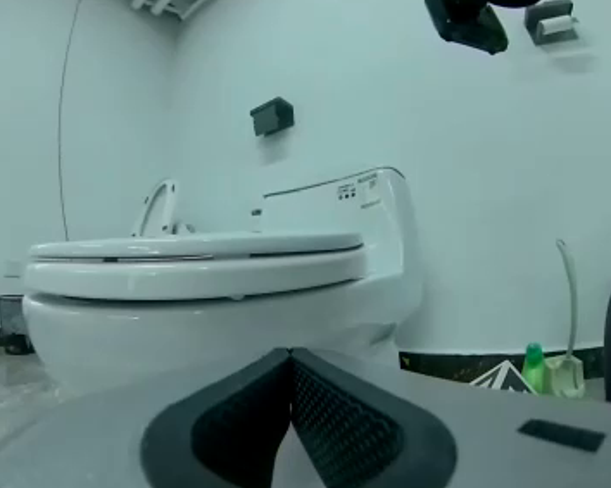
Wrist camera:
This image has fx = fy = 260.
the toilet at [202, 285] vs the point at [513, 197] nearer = toilet at [202, 285]
